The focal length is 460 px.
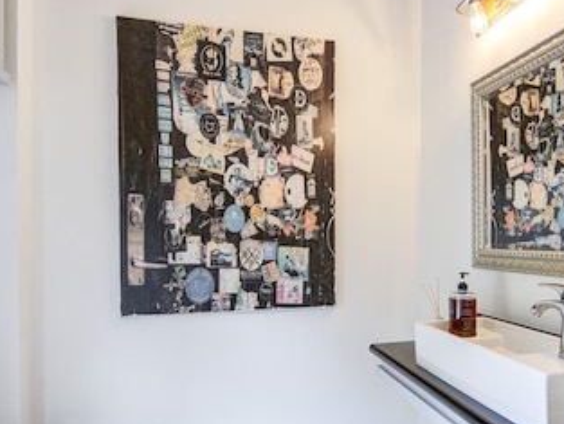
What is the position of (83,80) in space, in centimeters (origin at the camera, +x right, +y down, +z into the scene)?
(-78, -52, 199)

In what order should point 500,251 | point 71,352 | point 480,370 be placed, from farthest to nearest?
1. point 71,352
2. point 500,251
3. point 480,370

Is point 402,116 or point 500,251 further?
point 402,116

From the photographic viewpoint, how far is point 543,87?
1313 mm

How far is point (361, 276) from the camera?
212cm

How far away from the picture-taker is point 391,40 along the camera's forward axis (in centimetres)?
220

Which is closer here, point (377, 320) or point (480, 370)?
point (480, 370)

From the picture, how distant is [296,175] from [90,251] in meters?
0.90

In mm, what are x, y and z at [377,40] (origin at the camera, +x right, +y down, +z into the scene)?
(475, -814, 2193)

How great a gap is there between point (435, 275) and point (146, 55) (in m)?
1.54

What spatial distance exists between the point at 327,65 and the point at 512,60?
0.86 m

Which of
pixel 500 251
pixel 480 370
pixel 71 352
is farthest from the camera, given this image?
pixel 71 352

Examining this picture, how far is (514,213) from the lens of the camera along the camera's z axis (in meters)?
1.42

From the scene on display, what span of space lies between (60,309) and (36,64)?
970 mm

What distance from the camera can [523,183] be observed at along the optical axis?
139cm

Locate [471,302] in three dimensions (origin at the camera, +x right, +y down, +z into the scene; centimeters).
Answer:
(57, 27, 129)

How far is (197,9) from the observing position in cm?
206

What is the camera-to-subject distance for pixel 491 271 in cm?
155

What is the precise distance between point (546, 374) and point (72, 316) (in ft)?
5.73

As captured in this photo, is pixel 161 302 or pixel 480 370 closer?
pixel 480 370

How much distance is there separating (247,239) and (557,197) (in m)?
1.22

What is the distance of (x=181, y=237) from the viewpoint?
1.95m

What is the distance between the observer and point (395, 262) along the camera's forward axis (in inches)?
84.7
